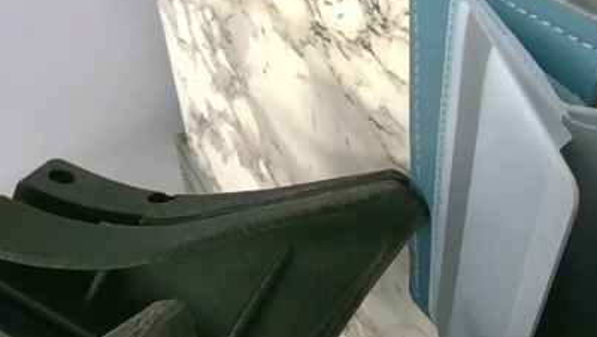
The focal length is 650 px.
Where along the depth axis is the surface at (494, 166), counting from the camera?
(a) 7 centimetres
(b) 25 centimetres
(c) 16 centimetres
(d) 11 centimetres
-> d
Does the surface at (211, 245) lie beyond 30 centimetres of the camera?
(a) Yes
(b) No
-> b
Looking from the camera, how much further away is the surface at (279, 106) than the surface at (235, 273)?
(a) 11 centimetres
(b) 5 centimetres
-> a
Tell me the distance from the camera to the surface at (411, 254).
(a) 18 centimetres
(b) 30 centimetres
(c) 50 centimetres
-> a
